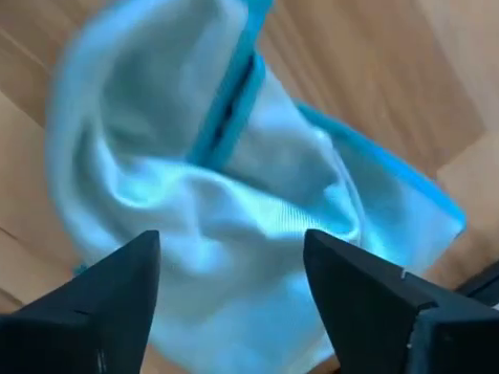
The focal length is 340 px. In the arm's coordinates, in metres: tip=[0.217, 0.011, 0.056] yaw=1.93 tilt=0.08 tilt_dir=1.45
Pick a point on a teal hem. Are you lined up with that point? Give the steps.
Teal hem: pixel (325, 122)
Going straight down, the gripper lands at: (224, 196)
Error right in the image ~ 0.051 m
Error up in the image ~ 0.026 m
Image right, in the arm's axes = (cos(yaw), sin(yaw)) = (cos(1.93), sin(1.93)) = (-0.352, 0.936)
Image up, in the arm's axes = (-sin(yaw), cos(yaw)) = (-0.936, -0.352)
Move = error right * image right + error up * image up = 0.051 * (-0.352, 0.936) + 0.026 * (-0.936, -0.352) = (-0.042, 0.039) m
New position = tip + move = (0.217, 0.011) + (-0.042, 0.039) = (0.175, 0.050) m
Length of the move = sqrt((-0.042)**2 + 0.039**2) = 0.057 m
Lined up (within 0.02 m)? 0.057 >= 0.02, so no
